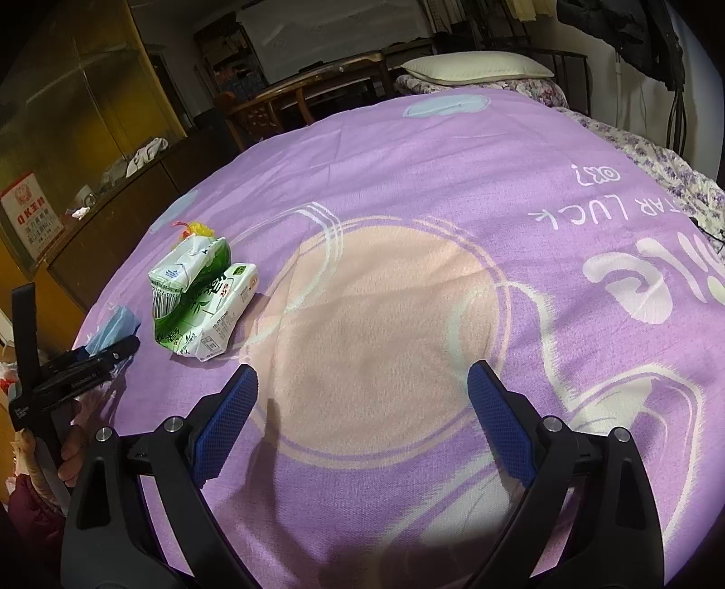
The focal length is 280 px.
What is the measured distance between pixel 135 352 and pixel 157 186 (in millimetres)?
784

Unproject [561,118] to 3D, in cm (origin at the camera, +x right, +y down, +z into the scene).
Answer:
(27.3, -23.6, 25.7)

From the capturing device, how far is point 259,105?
88.9 cm

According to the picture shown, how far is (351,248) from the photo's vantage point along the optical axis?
18.6 centimetres

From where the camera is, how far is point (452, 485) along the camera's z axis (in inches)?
3.05

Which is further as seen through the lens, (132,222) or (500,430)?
(132,222)

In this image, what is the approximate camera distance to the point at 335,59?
2235 mm

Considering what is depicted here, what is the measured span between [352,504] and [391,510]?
0.050 ft

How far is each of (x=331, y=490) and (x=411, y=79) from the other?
55.27 inches

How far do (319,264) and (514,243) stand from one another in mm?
125

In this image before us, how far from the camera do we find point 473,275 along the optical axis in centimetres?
13.9

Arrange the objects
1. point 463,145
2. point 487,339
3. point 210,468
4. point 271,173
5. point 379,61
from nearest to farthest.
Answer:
point 210,468 < point 487,339 < point 463,145 < point 271,173 < point 379,61

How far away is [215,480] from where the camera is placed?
0.332 ft

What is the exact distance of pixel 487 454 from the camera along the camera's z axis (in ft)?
0.264

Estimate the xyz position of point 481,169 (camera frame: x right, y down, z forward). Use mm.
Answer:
(100, -102, 207)

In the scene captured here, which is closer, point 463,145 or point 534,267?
point 534,267

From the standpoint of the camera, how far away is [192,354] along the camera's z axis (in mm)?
144

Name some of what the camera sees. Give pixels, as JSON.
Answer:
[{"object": "mask", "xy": [116, 324]}]
